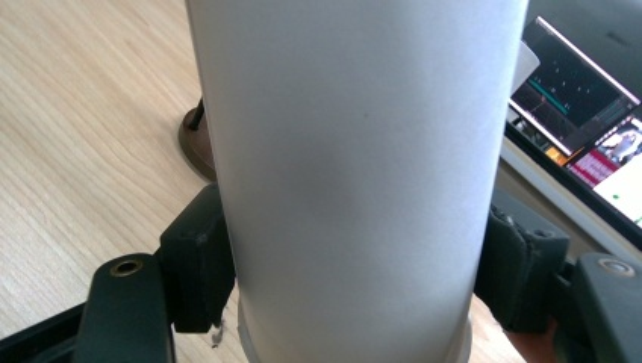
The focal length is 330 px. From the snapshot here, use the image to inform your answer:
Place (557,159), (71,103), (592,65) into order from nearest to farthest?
1. (71,103)
2. (592,65)
3. (557,159)

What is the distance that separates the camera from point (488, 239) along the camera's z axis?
8.0 centimetres

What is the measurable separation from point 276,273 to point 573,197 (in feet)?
5.300

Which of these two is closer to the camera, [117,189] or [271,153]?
[271,153]

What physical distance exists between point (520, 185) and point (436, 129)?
1.587 meters

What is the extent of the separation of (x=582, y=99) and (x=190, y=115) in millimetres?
1838

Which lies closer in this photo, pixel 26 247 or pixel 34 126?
pixel 26 247

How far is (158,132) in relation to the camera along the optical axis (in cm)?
25.9

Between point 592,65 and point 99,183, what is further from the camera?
point 592,65

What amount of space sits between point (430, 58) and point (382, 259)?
34 mm

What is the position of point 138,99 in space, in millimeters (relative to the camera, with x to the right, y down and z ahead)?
(-151, -70, 273)

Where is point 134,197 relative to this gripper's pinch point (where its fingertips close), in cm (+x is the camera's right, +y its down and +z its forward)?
(-12.4, 0.1, 9.1)

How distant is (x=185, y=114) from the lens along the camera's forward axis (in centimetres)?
29.8

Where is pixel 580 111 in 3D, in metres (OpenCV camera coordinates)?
(1.222, -0.332, 1.523)

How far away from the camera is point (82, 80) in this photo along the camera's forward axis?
249 mm

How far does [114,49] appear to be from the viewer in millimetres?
304

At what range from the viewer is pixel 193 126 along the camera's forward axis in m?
0.266

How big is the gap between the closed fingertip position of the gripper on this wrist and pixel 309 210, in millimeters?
58

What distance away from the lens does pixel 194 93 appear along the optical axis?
0.332 meters

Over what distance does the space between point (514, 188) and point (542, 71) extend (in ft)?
1.939

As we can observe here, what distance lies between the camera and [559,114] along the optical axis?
155.8 cm

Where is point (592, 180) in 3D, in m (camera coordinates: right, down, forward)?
(1.316, -0.007, 1.568)

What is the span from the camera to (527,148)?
1.023 meters

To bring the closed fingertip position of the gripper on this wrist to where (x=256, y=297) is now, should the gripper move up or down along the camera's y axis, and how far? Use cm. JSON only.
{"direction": "down", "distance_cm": 1.8}

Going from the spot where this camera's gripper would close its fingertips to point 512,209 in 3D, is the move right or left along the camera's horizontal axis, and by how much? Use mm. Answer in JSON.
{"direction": "right", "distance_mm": 38}

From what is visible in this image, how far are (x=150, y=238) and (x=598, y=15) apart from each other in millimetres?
4535

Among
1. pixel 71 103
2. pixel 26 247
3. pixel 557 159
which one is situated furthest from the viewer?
pixel 557 159
